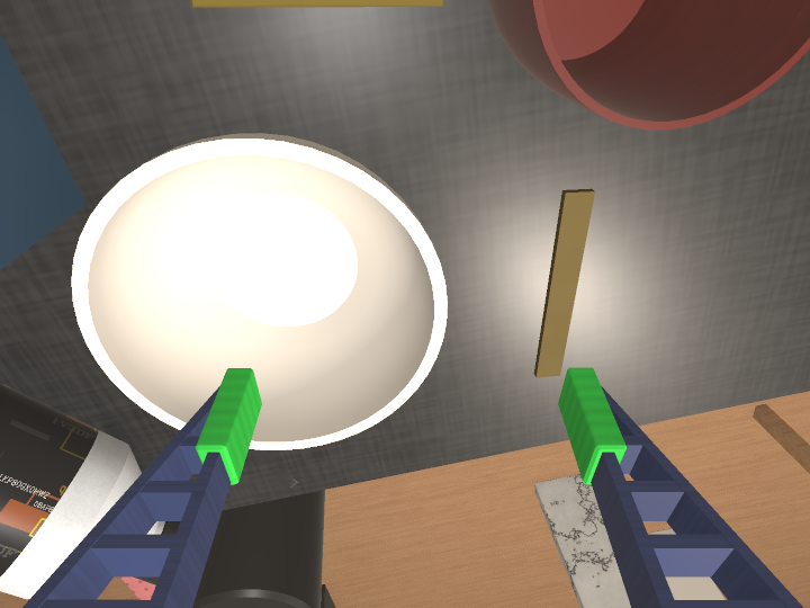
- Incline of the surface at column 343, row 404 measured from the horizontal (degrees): 76°
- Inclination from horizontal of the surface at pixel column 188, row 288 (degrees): 41°
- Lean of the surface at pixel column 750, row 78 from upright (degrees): 0°
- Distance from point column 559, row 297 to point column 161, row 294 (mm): 167 mm
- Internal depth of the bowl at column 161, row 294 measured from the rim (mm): 43 mm
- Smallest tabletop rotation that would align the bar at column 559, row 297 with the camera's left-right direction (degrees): 89°
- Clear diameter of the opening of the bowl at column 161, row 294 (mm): 110 mm
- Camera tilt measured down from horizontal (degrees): 59°
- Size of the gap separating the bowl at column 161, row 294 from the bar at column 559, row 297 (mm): 64 mm
